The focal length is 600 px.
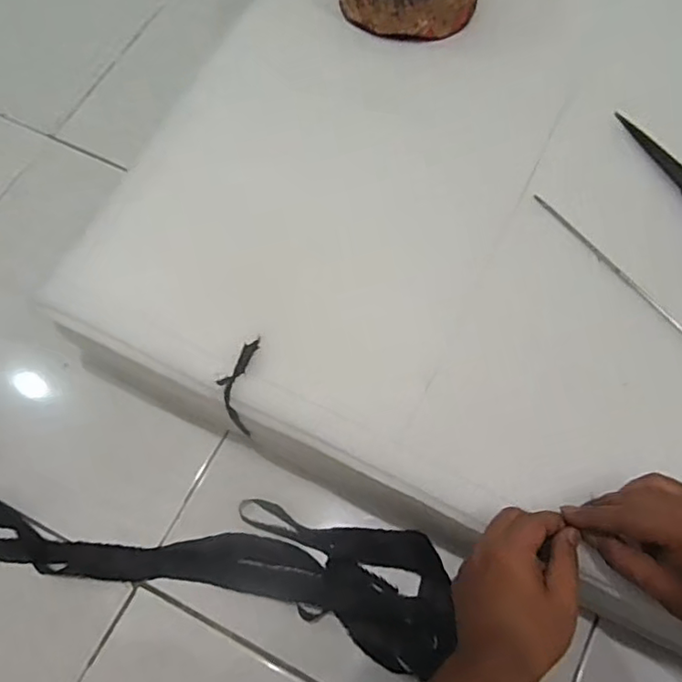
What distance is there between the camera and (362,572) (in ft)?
1.790

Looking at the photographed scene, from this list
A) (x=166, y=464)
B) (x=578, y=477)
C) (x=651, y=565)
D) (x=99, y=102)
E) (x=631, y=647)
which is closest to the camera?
(x=651, y=565)

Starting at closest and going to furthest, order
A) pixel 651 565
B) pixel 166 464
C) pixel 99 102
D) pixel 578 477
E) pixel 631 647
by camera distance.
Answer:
pixel 651 565 → pixel 578 477 → pixel 631 647 → pixel 166 464 → pixel 99 102

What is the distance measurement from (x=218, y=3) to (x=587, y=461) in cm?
75.8

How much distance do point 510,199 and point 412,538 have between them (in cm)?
32.7

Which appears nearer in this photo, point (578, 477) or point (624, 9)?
point (578, 477)

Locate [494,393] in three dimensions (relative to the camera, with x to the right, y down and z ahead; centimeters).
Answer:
(12.5, 4.7, 48.4)

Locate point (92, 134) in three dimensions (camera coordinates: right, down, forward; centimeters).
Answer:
(-30.8, -24.8, 77.1)

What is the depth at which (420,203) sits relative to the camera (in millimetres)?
569

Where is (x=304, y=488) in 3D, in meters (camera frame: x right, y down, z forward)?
(-0.036, 0.151, 0.582)

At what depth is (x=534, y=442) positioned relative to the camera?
47.3cm

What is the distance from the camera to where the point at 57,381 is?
640 mm

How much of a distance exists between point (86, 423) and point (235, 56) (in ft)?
1.315

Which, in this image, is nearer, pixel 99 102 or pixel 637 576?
pixel 637 576

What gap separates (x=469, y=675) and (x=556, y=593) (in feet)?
0.256

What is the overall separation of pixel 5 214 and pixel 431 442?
1.882ft

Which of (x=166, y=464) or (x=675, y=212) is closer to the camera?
(x=675, y=212)

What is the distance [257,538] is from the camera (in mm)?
558

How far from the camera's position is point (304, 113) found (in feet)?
1.997

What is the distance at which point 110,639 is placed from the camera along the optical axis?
0.526 meters

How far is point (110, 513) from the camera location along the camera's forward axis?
590mm

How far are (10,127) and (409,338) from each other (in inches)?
23.07

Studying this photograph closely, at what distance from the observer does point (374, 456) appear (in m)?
0.477
